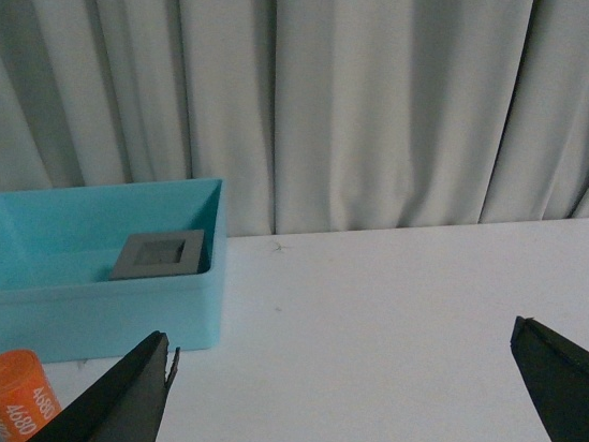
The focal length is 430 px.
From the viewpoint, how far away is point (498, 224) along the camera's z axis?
2.238ft

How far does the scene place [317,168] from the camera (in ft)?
1.987

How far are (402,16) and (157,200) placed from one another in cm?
39.8

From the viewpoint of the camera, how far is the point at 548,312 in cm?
50.0

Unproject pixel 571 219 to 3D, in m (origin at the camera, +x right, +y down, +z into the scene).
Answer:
(0.450, -0.003, 0.695)

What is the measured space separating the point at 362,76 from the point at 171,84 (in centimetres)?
24.1

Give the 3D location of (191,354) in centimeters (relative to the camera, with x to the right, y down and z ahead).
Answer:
(-11.1, 14.4, 45.3)

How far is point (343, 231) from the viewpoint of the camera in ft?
2.220

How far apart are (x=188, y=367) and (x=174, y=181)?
10.45 inches

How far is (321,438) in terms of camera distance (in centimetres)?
36.4

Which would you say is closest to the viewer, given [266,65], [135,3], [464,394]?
[464,394]

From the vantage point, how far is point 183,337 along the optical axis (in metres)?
0.442

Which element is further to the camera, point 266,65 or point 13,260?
point 13,260

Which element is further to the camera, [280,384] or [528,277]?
[528,277]

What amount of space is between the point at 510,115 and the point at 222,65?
389 mm

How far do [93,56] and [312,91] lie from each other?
269 mm

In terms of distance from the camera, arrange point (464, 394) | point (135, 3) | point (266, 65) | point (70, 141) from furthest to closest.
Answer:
point (70, 141) → point (266, 65) → point (135, 3) → point (464, 394)

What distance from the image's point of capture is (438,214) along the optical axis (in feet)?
2.211

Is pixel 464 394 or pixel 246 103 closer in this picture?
pixel 464 394

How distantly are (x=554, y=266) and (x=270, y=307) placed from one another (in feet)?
1.280

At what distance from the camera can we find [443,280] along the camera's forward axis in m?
0.559

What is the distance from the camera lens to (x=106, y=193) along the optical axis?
592 mm

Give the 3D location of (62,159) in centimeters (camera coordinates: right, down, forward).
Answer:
(-32.5, -8.7, 59.6)
